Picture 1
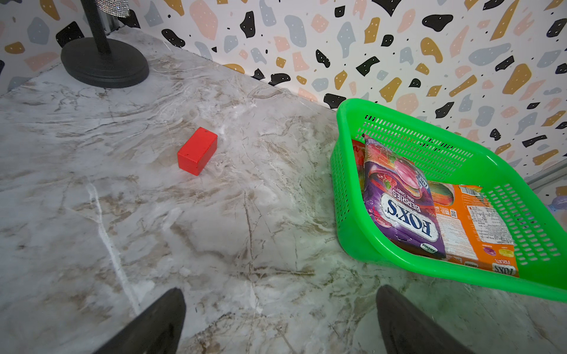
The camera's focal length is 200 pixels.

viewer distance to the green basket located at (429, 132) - 353 millimetres.
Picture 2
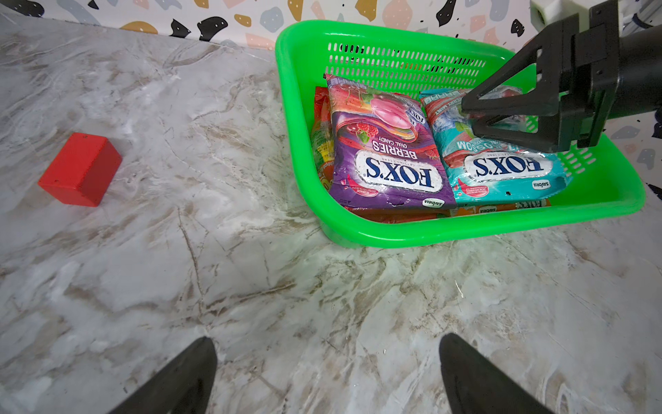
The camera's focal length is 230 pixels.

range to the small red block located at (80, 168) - 200 millimetres.
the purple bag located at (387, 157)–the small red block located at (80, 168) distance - 268 millimetres.
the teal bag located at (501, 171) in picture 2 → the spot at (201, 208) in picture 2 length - 305 millimetres.
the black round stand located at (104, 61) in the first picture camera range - 307 millimetres.
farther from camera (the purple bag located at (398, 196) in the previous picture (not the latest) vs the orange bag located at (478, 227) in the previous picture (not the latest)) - The orange bag.
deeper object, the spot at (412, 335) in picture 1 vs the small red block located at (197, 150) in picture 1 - The small red block located at (197, 150) in picture 1.
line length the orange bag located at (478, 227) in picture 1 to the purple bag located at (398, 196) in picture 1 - 163 millimetres.
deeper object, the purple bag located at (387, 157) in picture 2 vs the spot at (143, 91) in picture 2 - The spot at (143, 91) in picture 2.
